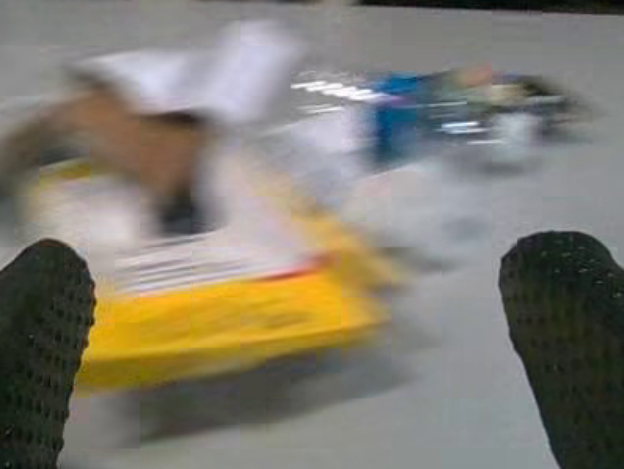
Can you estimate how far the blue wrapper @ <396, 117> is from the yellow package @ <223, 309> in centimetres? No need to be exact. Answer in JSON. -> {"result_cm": 20}
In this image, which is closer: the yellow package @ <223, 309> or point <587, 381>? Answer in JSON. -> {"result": "point <587, 381>"}
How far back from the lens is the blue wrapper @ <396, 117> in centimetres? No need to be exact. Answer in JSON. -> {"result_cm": 37}
